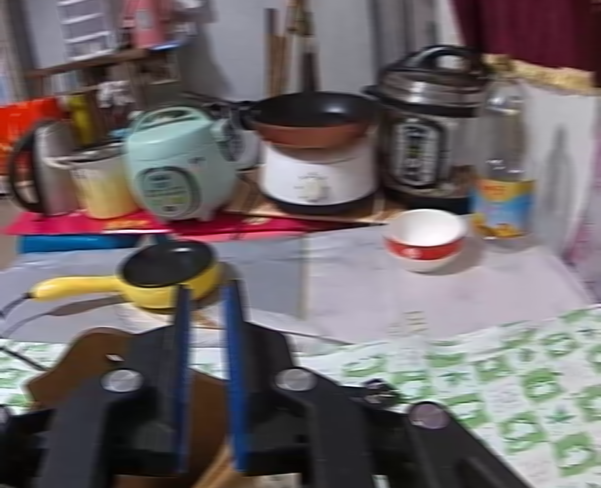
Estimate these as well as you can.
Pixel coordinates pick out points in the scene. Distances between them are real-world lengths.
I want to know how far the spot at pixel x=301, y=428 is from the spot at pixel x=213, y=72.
Around 233.8 cm.
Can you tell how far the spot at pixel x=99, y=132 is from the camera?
Somewhere near 176.7 cm.
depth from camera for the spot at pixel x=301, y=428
Its depth is about 7.7 cm.
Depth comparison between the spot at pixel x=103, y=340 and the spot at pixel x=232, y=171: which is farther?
The spot at pixel x=232, y=171 is deeper.
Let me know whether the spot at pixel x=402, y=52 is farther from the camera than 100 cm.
Yes
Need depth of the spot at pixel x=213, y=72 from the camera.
I'd estimate 216.1 cm.
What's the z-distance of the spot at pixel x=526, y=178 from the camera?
Depth: 58.5 cm.
